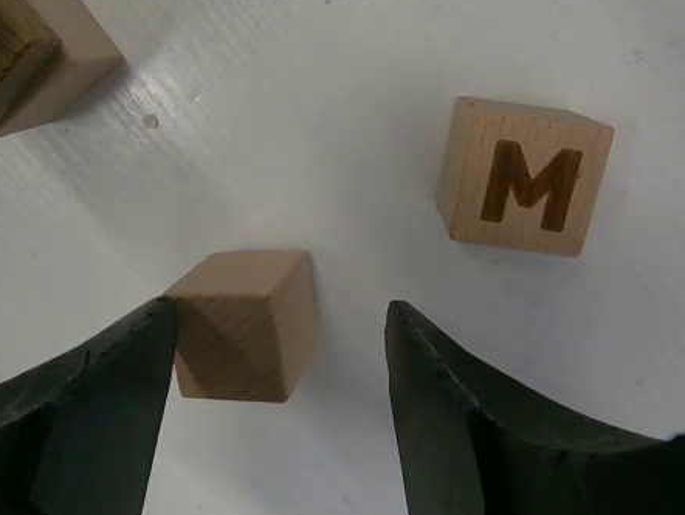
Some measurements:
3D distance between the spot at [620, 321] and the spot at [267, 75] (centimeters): 11.8
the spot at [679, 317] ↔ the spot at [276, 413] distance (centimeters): 11.9
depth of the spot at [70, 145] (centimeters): 16.4
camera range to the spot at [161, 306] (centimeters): 13.7
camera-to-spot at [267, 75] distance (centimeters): 15.6
